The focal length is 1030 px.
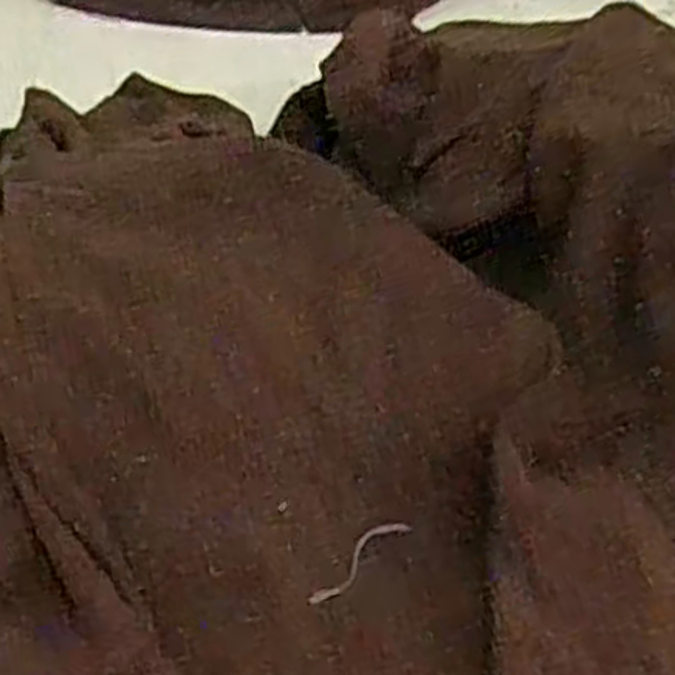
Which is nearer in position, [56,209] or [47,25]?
[56,209]

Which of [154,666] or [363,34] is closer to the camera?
[154,666]

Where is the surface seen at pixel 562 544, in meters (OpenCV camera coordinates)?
(0.101, 0.093, 0.461)

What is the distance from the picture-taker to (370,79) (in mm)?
655

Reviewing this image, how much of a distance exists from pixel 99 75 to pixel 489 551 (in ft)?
1.664

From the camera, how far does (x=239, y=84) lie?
0.781m

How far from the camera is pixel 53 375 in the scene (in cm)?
45.1

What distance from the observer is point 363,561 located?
44.7 cm

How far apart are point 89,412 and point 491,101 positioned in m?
0.312

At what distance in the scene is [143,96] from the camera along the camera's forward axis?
767 mm

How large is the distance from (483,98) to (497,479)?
9.84 inches

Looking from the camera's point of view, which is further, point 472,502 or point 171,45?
point 171,45

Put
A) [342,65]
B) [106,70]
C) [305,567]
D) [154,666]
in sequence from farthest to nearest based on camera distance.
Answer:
1. [106,70]
2. [342,65]
3. [305,567]
4. [154,666]

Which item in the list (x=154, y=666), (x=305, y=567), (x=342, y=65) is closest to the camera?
(x=154, y=666)

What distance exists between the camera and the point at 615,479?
48.6 centimetres

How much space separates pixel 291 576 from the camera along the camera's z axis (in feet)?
1.419

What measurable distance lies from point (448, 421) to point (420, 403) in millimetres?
16

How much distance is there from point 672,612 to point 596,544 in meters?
0.043

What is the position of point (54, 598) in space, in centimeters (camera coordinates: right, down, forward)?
(-11.2, 10.3, 40.3)

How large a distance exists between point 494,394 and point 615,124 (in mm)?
177

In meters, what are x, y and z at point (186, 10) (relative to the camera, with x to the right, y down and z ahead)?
(-0.128, -0.277, 0.880)

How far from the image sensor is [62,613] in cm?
40.0

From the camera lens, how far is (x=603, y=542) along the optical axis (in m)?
0.464
